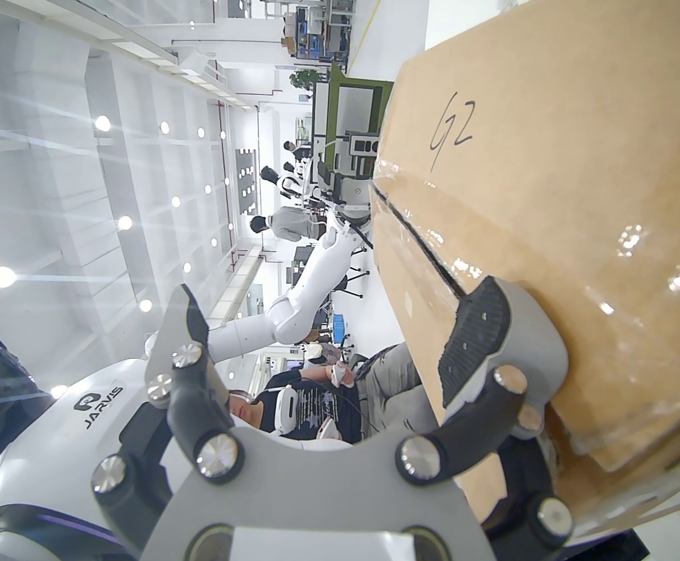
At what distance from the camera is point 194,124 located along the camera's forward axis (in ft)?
17.396

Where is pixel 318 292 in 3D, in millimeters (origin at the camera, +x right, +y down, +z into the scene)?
(-53, 29, 568)

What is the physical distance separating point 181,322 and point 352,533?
8.5 centimetres

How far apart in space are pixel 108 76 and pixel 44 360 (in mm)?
4157

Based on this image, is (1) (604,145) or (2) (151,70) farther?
(2) (151,70)

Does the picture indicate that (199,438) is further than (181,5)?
No

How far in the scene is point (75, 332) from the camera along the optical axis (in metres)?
3.431

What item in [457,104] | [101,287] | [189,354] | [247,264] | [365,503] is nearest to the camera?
[365,503]

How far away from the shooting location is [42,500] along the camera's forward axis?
268 millimetres

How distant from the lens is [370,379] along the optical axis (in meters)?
1.070

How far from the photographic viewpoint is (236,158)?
6.095 metres

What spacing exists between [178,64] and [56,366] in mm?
5201

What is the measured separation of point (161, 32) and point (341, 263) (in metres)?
6.413

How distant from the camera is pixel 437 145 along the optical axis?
15.6cm

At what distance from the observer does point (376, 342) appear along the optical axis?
3093 mm

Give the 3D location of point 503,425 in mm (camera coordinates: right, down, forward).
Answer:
(38, 35, 63)

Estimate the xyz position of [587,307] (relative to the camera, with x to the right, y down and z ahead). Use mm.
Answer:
(66, 7, 71)

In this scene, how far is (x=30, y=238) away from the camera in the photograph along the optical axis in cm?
289.1

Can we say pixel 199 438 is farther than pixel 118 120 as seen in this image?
No

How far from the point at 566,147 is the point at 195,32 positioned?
7102 mm

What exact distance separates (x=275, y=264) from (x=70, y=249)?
348.0 centimetres

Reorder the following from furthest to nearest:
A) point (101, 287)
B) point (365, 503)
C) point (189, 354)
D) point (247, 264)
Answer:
point (247, 264), point (101, 287), point (189, 354), point (365, 503)

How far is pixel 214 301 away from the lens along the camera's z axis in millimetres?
5793
